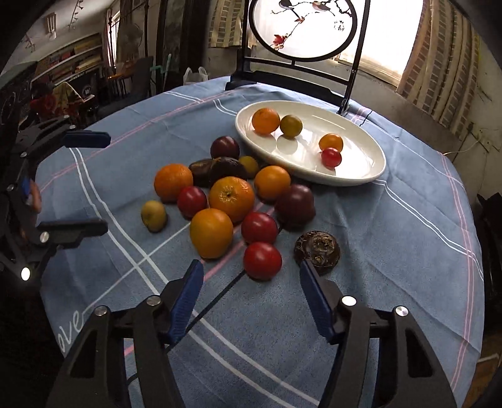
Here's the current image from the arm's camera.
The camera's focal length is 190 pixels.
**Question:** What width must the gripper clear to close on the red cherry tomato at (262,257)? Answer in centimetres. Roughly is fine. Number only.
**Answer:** 3

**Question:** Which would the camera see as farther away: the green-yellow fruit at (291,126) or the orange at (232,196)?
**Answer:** green-yellow fruit

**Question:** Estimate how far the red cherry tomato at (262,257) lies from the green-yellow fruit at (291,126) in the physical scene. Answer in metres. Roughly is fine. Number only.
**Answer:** 0.23

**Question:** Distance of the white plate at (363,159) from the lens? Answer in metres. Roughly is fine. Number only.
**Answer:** 0.28

